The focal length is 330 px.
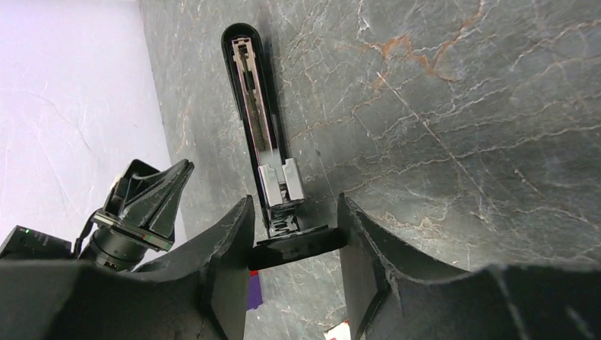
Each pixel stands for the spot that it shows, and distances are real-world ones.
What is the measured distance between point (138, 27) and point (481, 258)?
795mm

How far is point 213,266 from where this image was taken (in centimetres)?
7.5

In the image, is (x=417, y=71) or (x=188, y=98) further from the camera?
(x=188, y=98)

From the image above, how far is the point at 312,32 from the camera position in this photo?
0.19 metres

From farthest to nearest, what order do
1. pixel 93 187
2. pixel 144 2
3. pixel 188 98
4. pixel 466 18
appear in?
pixel 93 187 > pixel 144 2 > pixel 188 98 > pixel 466 18

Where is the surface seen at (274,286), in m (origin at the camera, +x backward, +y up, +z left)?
(-0.327, -0.116, 0.026)

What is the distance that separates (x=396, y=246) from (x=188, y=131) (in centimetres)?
46.2

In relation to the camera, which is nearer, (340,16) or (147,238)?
(340,16)

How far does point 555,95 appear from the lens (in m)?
0.10

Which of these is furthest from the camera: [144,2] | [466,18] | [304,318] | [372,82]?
[144,2]

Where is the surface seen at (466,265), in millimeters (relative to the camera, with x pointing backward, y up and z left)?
(-138, -40, -70)

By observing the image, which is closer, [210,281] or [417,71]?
[210,281]

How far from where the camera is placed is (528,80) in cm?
10.5

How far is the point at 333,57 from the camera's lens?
0.18m

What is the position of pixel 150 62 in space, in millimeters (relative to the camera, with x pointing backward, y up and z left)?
(-652, 215, 300)

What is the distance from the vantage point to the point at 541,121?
0.10m

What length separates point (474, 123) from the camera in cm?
12.2

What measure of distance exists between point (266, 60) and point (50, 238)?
0.29 metres

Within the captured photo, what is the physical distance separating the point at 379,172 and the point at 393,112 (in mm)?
32

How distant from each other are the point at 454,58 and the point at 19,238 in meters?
0.40

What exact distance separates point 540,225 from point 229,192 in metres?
0.32

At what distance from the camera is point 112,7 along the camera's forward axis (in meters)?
0.68

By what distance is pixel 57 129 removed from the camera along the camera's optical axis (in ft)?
2.11
